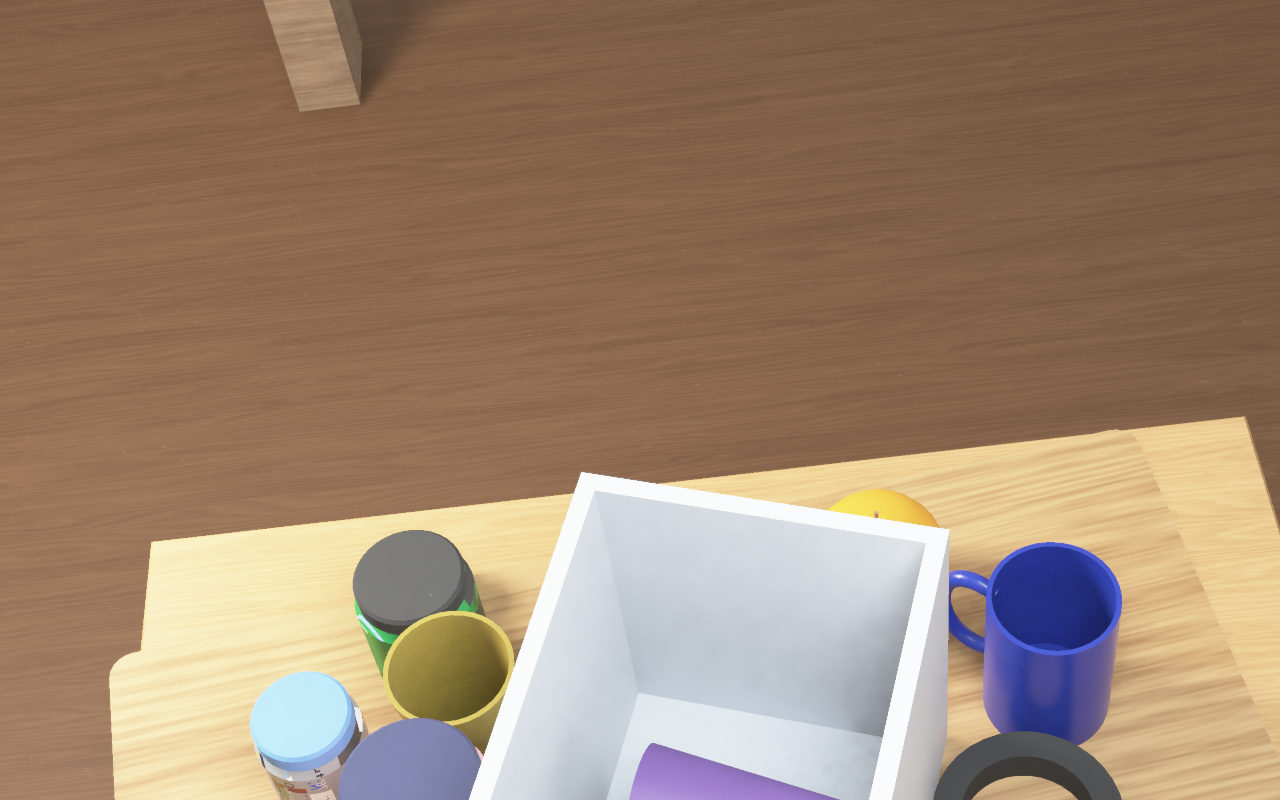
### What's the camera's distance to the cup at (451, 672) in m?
Depth: 1.26 m.

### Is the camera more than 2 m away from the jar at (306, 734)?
No

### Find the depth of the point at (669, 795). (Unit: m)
Roughly 1.10 m.

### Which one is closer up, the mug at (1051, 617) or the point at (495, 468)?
The mug at (1051, 617) is closest.

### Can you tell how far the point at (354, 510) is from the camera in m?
2.43 m.

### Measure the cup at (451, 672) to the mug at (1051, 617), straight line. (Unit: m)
Around 0.36 m, point to point.

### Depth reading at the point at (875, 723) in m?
Close to 1.25 m.

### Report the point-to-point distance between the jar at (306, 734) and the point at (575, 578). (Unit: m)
My estimate is 0.20 m.

